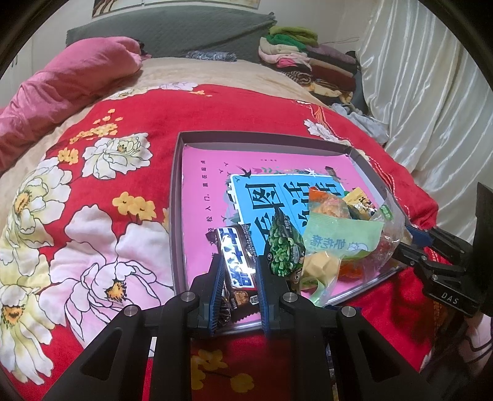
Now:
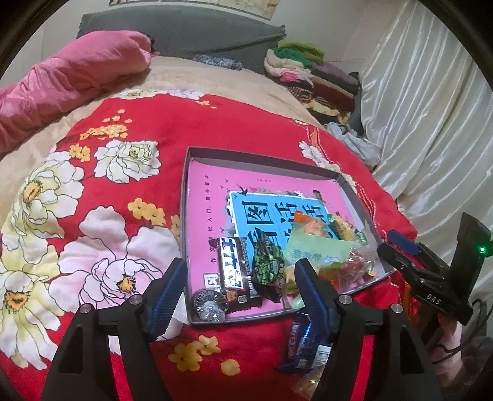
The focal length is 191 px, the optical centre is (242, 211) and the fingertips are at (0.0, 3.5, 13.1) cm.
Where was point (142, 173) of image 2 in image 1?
[130, 166]
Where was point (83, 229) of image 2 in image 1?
[68, 232]
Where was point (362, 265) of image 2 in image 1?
[390, 245]
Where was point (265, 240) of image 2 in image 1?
[284, 220]
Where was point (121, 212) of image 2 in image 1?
[106, 210]
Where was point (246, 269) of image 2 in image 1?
[254, 263]
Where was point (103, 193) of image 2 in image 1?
[89, 193]
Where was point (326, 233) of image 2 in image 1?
[347, 212]
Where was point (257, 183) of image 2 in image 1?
[261, 163]
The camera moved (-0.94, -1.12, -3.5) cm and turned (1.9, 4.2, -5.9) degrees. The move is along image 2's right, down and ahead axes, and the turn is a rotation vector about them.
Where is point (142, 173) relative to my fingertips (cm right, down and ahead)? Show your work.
Match in image 1: (130, 166)
Lens distortion: too large to triangulate
Estimated depth ≈ 21.2 cm
Right of the camera ≈ -12.6 cm
Down from the camera ≈ -4.7 cm
Offset = (right, down, depth) − fingertips = (-12.6, -4.7, 21.2) − (0.0, 3.5, 13.1) = (-12.6, -8.2, 8.1) cm
If I closed now, would that point be between the fingertips? no
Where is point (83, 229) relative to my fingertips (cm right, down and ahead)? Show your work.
Match in image 1: (68, 232)
Lens distortion: too large to triangulate
Estimated depth ≈ 14.5 cm
Right of the camera ≈ -16.5 cm
Down from the camera ≈ 1.8 cm
Offset = (right, down, depth) − fingertips = (-16.5, 1.8, 14.5) − (0.0, 3.5, 13.1) = (-16.5, -1.7, 1.4) cm
If I closed now, would that point be between the fingertips? no
